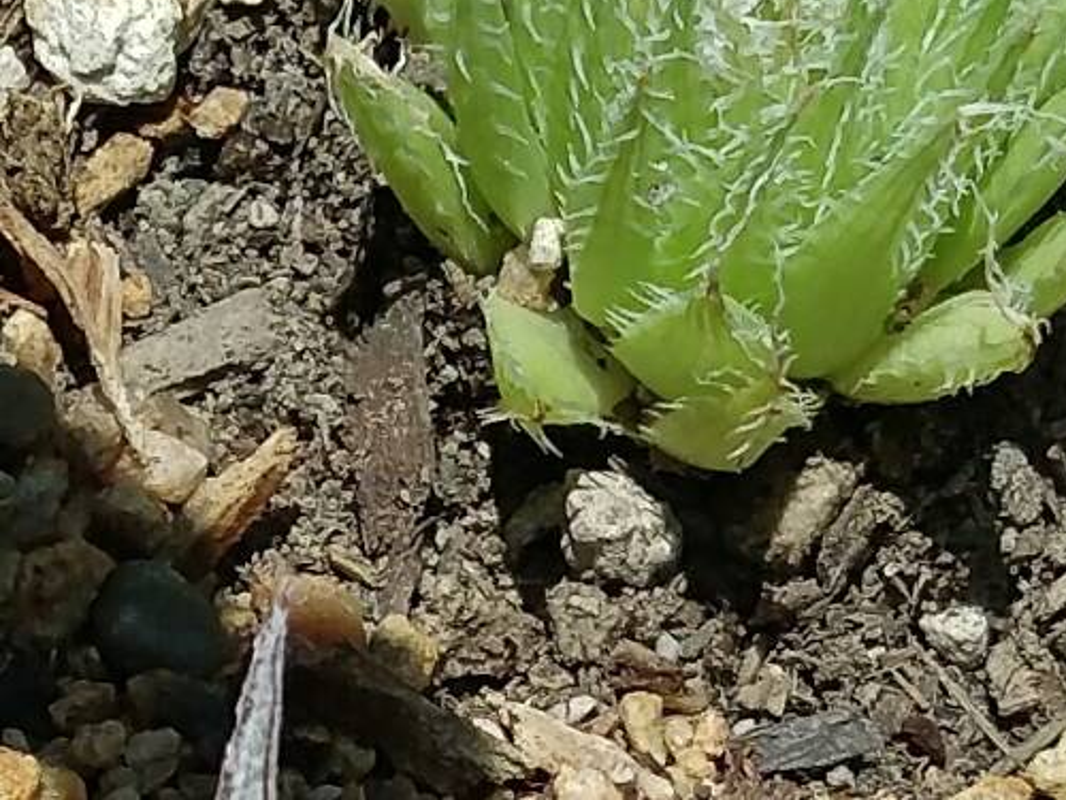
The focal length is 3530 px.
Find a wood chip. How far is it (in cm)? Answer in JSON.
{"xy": [391, 429], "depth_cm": 20.7}
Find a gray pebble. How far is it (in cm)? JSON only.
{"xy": [156, 621], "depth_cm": 19.2}
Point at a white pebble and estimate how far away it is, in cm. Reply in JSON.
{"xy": [109, 28], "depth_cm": 20.9}
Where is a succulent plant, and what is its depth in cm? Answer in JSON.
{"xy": [766, 28], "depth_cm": 19.0}
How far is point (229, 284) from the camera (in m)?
0.211
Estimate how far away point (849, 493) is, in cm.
20.6
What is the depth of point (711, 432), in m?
0.193
